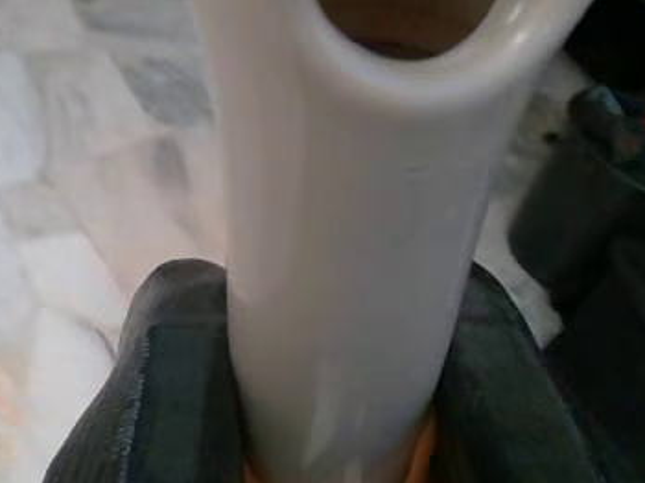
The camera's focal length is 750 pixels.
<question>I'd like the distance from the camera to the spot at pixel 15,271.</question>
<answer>1.001m</answer>
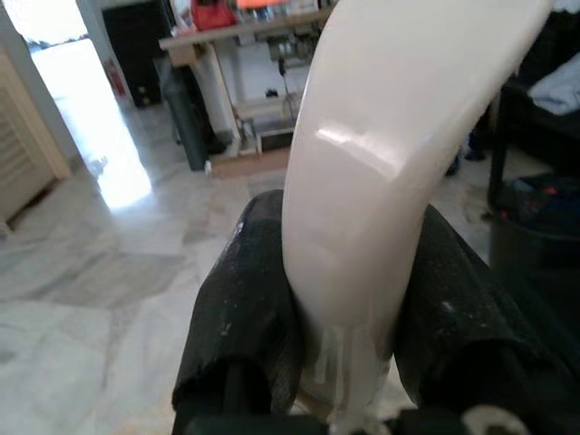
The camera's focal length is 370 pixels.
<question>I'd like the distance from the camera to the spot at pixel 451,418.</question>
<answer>0.090m</answer>
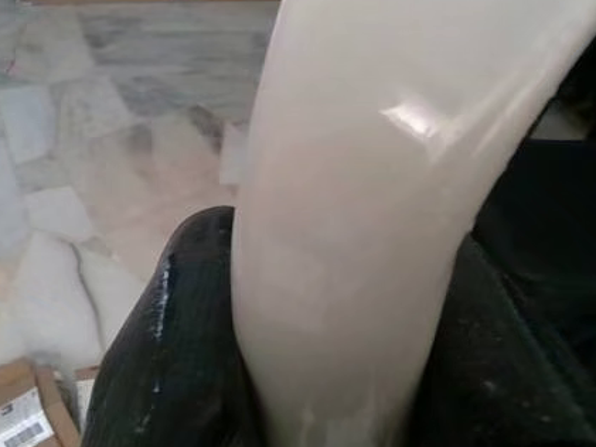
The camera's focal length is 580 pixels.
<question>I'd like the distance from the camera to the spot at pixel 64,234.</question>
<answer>1.080m</answer>
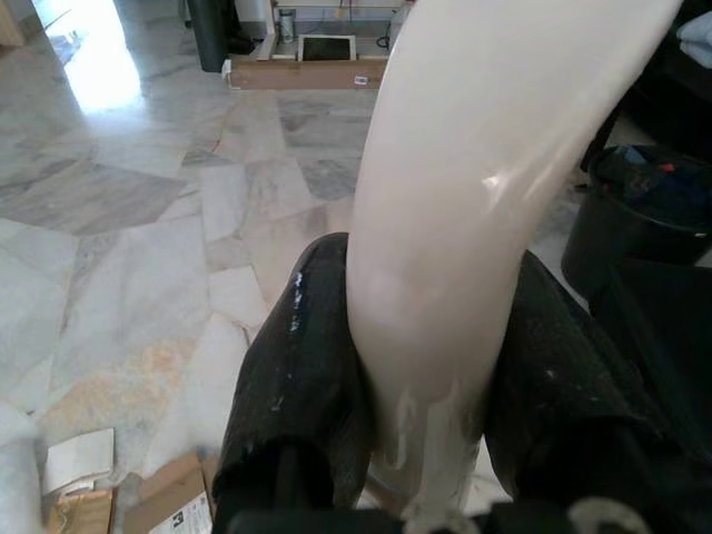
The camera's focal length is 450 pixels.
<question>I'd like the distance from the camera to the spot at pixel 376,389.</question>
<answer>0.065m</answer>
